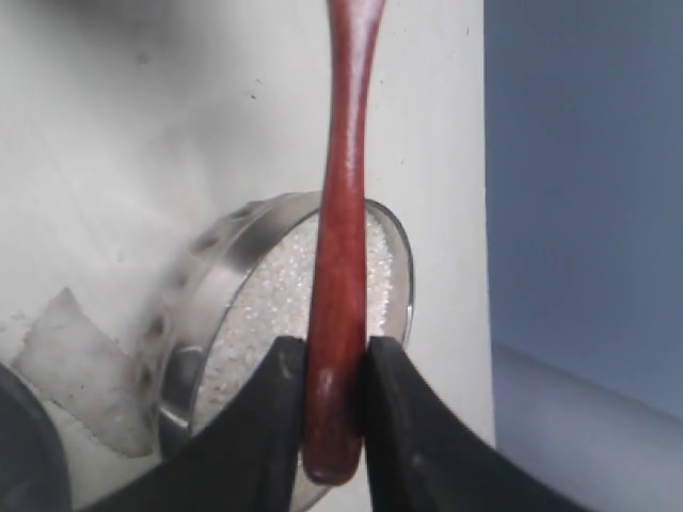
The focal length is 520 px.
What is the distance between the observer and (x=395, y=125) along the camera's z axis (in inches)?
12.93

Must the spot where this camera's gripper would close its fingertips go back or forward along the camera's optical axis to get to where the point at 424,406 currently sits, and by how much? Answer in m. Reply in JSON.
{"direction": "back", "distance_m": 0.034}

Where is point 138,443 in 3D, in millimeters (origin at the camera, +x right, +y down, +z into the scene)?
(-87, 90, 228)

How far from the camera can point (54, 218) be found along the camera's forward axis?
17.6 centimetres

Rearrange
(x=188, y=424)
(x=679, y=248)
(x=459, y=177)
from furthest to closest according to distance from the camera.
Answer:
(x=679, y=248) > (x=459, y=177) > (x=188, y=424)

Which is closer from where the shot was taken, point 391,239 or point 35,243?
point 35,243

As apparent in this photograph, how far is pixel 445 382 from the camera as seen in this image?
1.698 ft

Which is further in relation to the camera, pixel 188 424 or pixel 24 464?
pixel 24 464

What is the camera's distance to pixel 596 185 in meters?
0.71

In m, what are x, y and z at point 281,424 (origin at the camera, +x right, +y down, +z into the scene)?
(-0.009, 0.029, 0.081)

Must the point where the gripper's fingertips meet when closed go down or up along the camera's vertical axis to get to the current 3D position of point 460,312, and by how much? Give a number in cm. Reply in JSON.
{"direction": "down", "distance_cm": 4.3}

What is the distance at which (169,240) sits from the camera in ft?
0.70

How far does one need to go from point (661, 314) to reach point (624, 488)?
56.3cm

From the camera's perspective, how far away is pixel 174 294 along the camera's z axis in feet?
0.58

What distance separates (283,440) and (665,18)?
624 millimetres

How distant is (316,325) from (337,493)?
0.34 metres

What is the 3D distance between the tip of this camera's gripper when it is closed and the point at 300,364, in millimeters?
22

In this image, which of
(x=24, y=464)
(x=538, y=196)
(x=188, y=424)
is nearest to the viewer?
(x=188, y=424)

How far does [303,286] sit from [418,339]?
25.7cm

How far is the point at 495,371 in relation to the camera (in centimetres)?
111.7

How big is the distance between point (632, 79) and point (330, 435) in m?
0.63

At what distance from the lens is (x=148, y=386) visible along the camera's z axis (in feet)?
0.58

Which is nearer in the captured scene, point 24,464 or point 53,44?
point 53,44

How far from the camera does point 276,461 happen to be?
73 mm

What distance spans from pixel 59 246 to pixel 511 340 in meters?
0.98

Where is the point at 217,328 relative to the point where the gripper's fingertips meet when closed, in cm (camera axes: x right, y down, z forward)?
(-3.6, -0.4, 3.7)

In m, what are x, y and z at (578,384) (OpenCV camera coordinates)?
(0.446, 0.281, 0.992)
